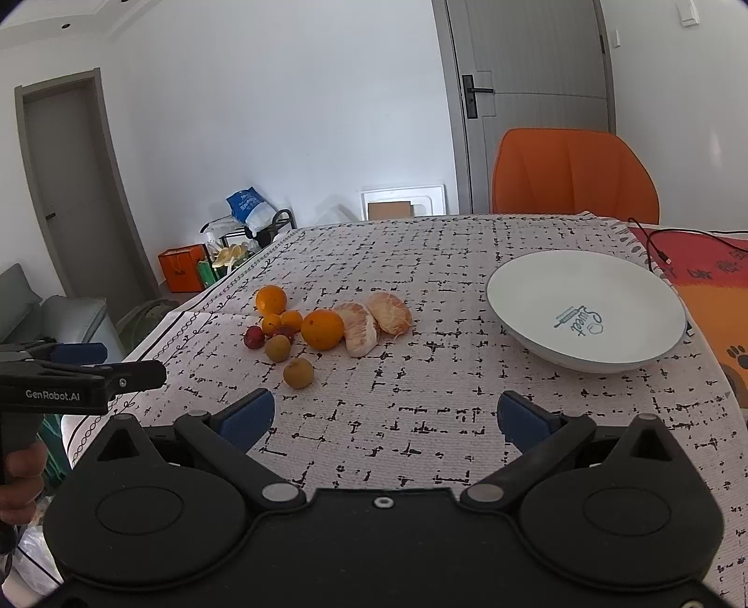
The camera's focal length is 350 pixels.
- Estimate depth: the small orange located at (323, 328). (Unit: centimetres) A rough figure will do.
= 33
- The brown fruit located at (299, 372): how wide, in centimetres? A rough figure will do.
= 3
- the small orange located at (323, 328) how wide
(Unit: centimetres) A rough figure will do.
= 4
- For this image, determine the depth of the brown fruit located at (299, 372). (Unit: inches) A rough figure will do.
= 12
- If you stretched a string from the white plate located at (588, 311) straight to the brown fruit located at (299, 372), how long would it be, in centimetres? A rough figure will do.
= 29
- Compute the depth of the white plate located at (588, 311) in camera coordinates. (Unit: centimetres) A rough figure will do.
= 32
